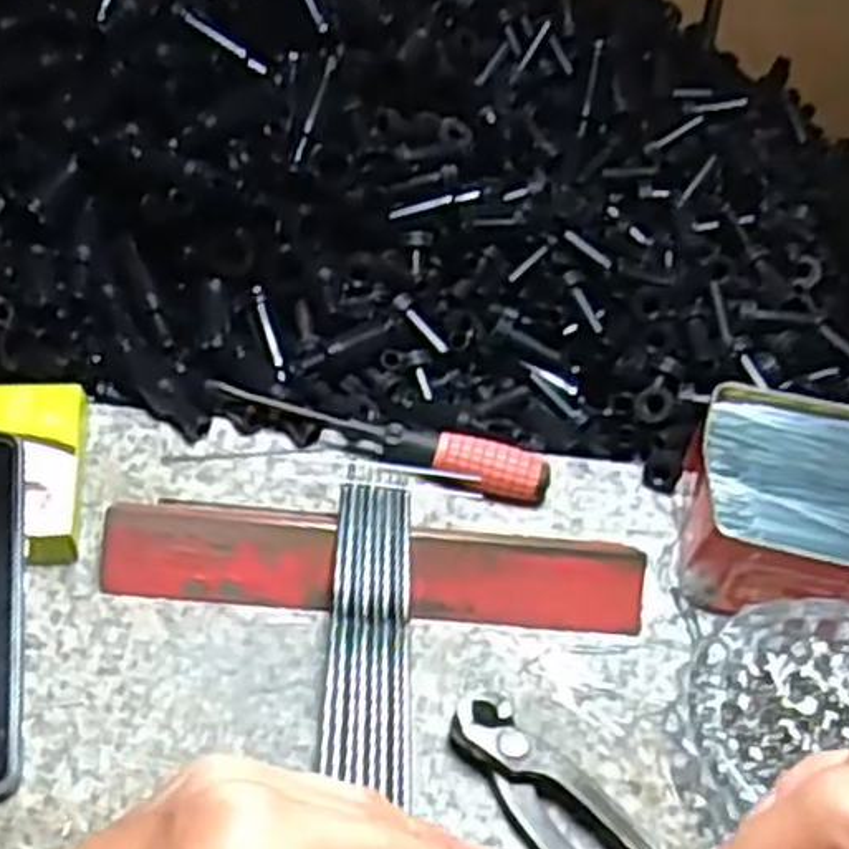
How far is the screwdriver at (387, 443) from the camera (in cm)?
54.1
